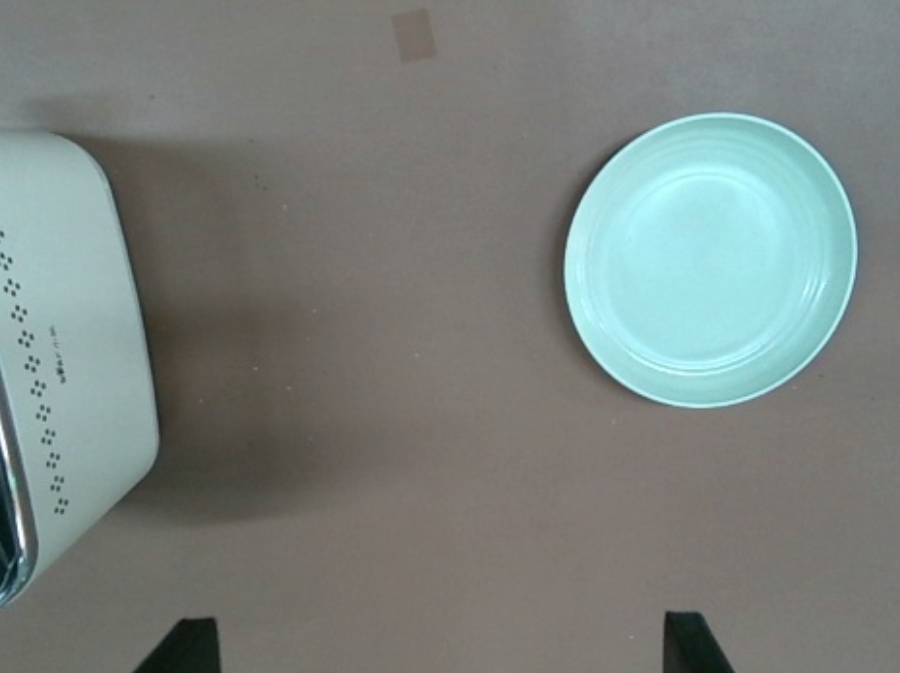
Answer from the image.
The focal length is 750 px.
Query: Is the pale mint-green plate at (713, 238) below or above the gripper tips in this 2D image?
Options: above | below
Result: above
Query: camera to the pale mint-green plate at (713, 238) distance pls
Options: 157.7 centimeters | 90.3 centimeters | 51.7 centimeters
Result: 51.7 centimeters
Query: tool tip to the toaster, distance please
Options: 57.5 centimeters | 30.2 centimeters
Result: 30.2 centimeters
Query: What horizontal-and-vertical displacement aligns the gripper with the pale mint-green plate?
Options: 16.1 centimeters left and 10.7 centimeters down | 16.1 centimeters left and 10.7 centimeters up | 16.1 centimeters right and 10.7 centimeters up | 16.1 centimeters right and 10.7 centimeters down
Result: 16.1 centimeters right and 10.7 centimeters up
